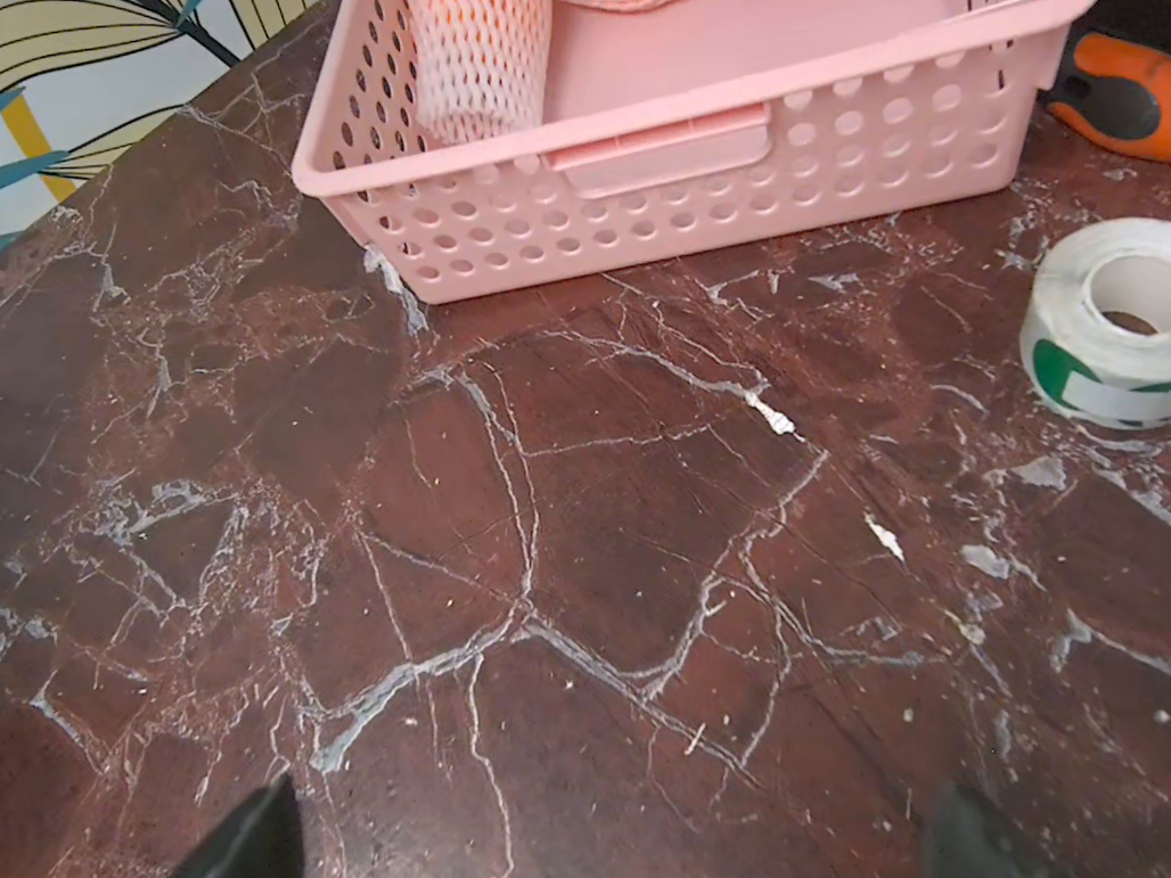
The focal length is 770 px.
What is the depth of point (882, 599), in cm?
22.5
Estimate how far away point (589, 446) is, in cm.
27.8
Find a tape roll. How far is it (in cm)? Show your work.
Pixel: (1153, 271)
Opposite edges: (1113, 426), (1167, 222)
Span in the image = sqrt((1167 - 1113)**2 + (426 - 222)**2) = 211 px
Actual span ~ 5.9 cm
Distance from the camera = focal length * actual span / span in the image = 770 * 5.9 / 211 = 21.5 cm
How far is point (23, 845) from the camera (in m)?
0.263
